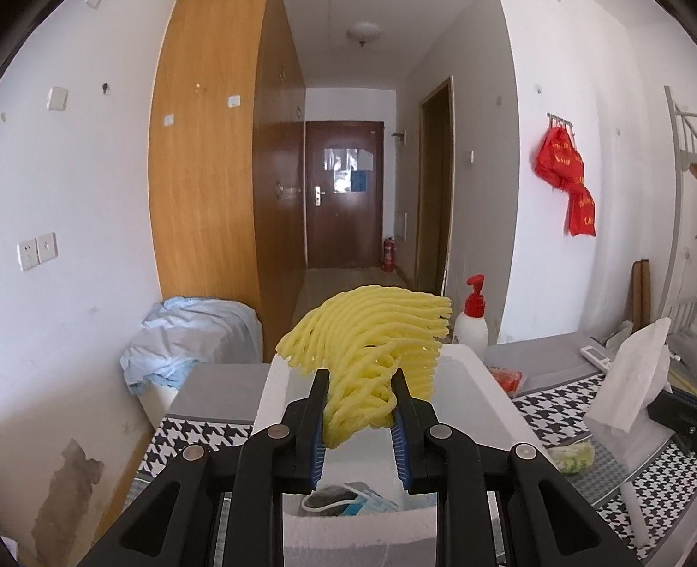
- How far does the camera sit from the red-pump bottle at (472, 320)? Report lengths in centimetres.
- About 34.1 centimetres
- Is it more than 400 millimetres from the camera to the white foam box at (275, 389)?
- Nope
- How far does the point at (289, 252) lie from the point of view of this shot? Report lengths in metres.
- About 2.419 metres
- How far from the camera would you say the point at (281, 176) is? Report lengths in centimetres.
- About 191.4 centimetres
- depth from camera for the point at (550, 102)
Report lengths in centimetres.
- About 101.3 centimetres
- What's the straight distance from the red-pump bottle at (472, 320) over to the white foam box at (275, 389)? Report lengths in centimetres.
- About 26.2 centimetres
